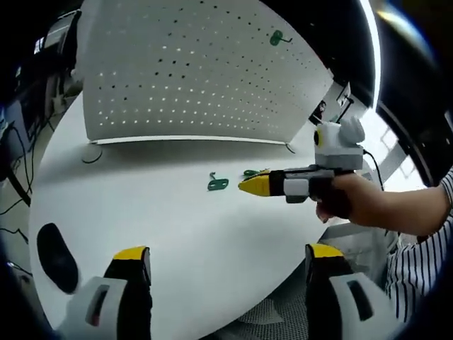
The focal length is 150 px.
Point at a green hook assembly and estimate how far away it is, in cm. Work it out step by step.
Pixel: (216, 184)
Edge pixels: (209, 181), (228, 181)
Apparent span = 228 - 209 = 19 px
True span ~ 3.8 cm
Distance from the camera = focal length * true span / apparent span = 150 * 3.8 / 19 = 30.0 cm
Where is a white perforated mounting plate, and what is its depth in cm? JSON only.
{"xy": [177, 67], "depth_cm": 20.3}
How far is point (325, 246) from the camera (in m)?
0.09
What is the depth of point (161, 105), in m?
0.25
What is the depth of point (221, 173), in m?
0.33
